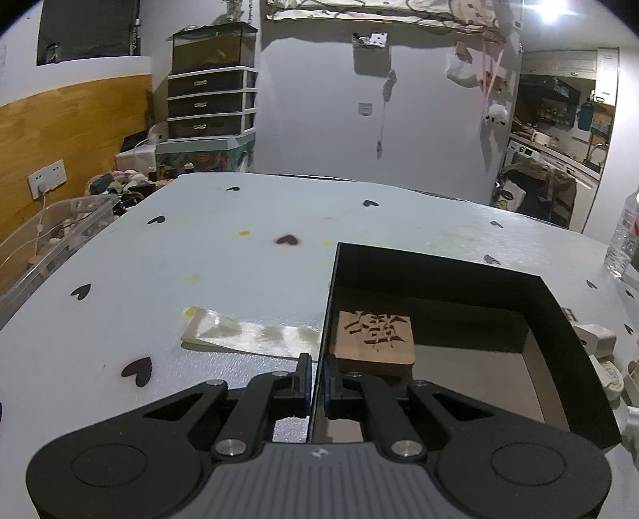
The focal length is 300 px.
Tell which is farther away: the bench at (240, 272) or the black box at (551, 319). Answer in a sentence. Comparing the black box at (551, 319) and the bench at (240, 272), the more distant object is the bench.
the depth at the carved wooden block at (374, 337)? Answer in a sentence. The estimated depth of the carved wooden block at (374, 337) from the camera is 0.224 meters.
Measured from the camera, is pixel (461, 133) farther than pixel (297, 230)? Yes
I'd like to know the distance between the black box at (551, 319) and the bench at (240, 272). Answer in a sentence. Taking depth into account, the black box at (551, 319) and the bench at (240, 272) are 0.318 meters apart.
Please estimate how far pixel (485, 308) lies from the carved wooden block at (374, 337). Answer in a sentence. From pixel (485, 308) to the carved wooden block at (374, 337) it is 0.125 meters.
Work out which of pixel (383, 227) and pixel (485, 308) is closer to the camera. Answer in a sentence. Between pixel (485, 308) and pixel (383, 227), the nearer to the camera turns out to be pixel (485, 308).
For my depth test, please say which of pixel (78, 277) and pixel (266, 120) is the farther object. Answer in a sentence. Looking at pixel (78, 277) and pixel (266, 120), the one further back is pixel (266, 120).
